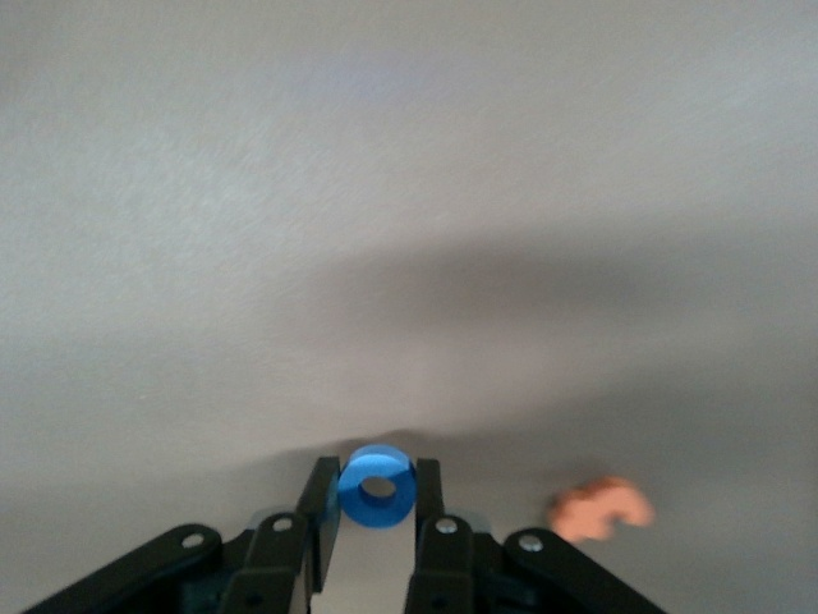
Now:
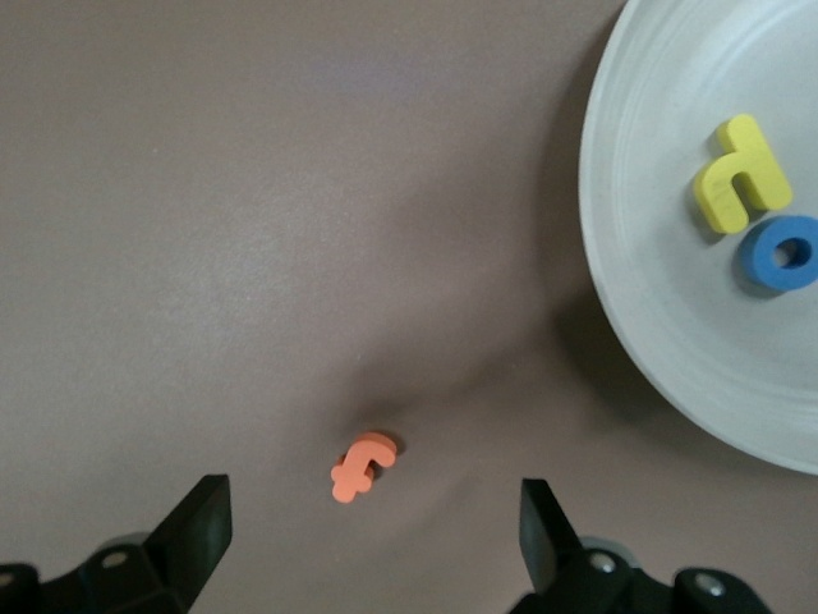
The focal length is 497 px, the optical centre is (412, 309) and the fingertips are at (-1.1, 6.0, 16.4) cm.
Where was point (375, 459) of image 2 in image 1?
[619, 509]
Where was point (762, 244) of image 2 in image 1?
out of view
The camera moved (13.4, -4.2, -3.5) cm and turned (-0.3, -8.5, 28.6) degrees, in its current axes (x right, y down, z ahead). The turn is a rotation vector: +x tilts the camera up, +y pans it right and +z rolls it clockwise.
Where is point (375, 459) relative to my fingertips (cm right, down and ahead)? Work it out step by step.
Match in image 1: (619, 509)
Lens distortion: small
With the camera's turn undone = (619, 509) rotated by (0.3, 8.5, -28.6) degrees = (788, 371)
Parallax in x = 788 - 375 = 413 px
Pixels from centre = 788 - 412 = 376 px
Depth = (focal length * move right - pixels from centre * move ahead) / parallax = (497 * 13.4 - 376 * (-3.5)) / 413 = (6659.8 - (-1316)) / 413 = 7975.8 / 413 = 19.3 cm
Right of the camera = (x - centre x) * depth / focal length = (375 - 412) * 19.3 / 497 = -1.4 cm
Down from the camera = (y - centre y) * depth / focal length = (459 - 309) * 19.3 / 497 = 5.8 cm
From the fingertips = (right, down, depth) - fingertips = (-1.4, 5.8, 19.3) - (-1.1, 6.0, 16.4) = (-0.3, -0.2, 2.9) cm
If I closed now, would that point be between the fingertips? no
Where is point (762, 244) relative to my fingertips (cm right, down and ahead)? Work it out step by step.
Match in image 1: out of view, so can't triangulate
Depth by eye ~ 16.4 cm
Right of the camera ~ 11.7 cm
Down from the camera ~ -2.1 cm
From the fingertips = (right, down, depth) - fingertips = (11.7, -2.1, 16.4) - (-1.1, 6.0, 16.4) = (12.8, -8.1, 0.0) cm
If I closed now, would that point be between the fingertips? no
